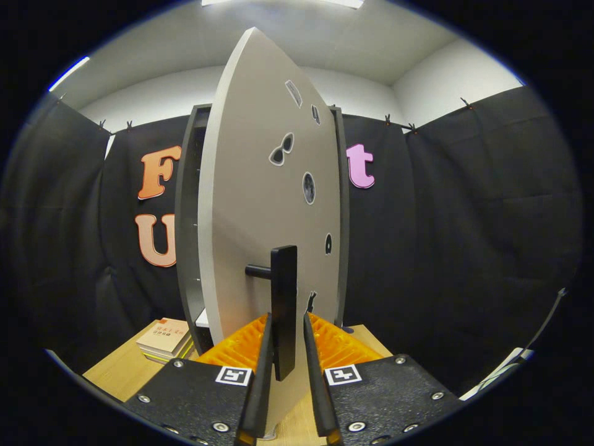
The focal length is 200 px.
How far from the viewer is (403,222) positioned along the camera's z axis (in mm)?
893

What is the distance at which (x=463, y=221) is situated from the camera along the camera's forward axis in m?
0.718

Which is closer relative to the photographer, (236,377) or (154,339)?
(236,377)

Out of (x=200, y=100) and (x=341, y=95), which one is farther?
(x=341, y=95)

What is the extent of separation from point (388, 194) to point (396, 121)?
68.2cm

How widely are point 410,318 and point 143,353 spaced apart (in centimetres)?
125.5

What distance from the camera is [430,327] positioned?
0.793m

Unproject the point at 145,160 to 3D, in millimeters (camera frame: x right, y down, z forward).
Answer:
(-720, -357, 727)

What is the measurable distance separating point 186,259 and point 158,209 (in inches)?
24.65

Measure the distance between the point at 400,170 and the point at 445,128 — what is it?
0.407 meters

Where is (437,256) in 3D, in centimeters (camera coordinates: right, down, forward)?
(71.7, 18.3, 84.4)

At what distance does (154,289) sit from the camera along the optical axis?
71.5 centimetres

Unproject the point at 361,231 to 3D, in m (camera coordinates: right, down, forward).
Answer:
(0.288, 0.044, 0.879)

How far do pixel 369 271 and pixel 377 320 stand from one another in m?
0.320

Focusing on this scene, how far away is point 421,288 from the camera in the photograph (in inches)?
34.94

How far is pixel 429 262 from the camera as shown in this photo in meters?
0.879

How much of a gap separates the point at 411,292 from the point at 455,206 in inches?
21.59

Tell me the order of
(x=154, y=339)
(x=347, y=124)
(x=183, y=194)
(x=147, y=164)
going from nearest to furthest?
(x=183, y=194)
(x=154, y=339)
(x=147, y=164)
(x=347, y=124)

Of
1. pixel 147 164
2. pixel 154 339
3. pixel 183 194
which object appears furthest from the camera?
pixel 147 164

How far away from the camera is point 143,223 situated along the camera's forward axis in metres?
0.720

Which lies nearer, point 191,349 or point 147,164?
point 191,349

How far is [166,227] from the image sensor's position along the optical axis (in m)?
0.732

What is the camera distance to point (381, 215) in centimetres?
88.9
